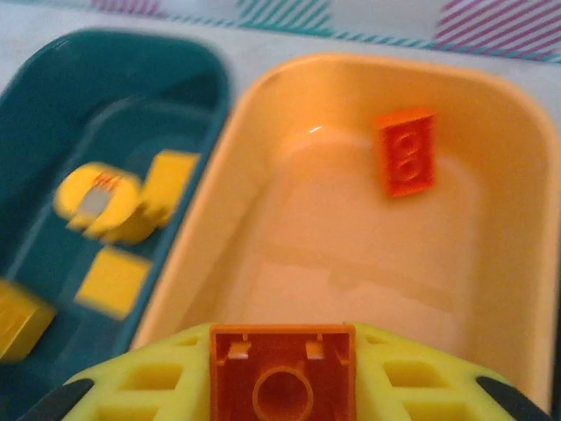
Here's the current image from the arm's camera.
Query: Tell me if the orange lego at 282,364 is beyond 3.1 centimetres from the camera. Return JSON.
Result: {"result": true}
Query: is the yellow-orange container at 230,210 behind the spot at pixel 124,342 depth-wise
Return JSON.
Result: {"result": true}
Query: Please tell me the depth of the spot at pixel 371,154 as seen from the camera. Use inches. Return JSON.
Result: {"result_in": 9.3}
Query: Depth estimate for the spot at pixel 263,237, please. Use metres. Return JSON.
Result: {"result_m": 0.229}
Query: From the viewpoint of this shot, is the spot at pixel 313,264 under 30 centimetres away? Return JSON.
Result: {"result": true}
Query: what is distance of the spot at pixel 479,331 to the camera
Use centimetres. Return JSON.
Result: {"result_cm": 17.6}
